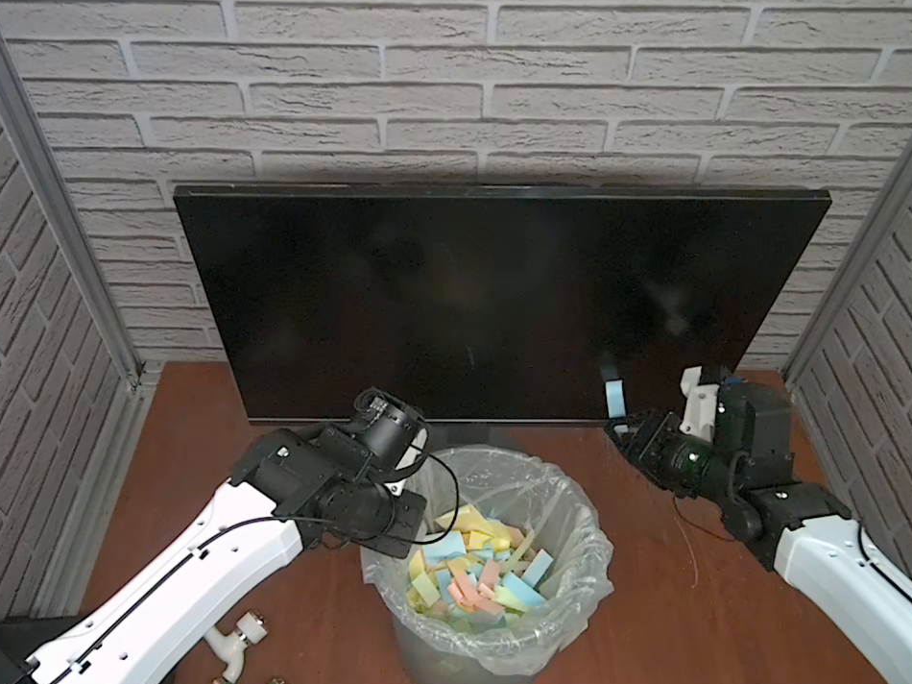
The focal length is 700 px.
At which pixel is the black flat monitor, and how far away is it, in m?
(491, 304), 0.977 m
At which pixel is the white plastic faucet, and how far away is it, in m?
(228, 647), 0.896 m
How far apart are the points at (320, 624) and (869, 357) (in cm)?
91.2
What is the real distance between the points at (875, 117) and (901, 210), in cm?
14.7
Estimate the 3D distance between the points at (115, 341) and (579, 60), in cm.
84.1
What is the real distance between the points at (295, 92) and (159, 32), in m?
0.17
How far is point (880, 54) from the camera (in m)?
0.86
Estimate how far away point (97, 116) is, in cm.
92.0
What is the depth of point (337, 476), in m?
0.51
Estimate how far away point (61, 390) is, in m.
1.05
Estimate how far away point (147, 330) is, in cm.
120.5
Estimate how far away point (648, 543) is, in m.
1.01
